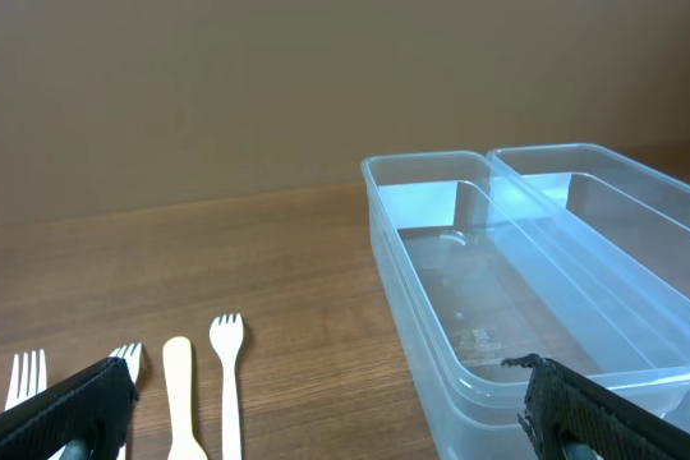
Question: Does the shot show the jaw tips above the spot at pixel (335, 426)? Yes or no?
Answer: Yes.

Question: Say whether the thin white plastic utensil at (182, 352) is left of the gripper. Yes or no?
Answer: yes

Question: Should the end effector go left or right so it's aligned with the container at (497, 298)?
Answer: Easy: right.

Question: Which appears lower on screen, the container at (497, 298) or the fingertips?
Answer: In the shot, the fingertips appear lower than the container at (497, 298).

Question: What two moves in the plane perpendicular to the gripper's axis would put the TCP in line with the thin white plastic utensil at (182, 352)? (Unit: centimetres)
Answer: The gripper should go 12.2 cm left and 16.6 cm down.

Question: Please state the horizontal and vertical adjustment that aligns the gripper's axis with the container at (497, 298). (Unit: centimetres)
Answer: To center the container at (497, 298) on the tool axis, the gripper moves 15.5 cm right and 15.4 cm down.

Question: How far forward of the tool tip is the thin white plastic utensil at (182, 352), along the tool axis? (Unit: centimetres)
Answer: I'd say 19.0 cm.

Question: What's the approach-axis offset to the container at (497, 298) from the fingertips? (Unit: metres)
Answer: Something like 0.249 m.

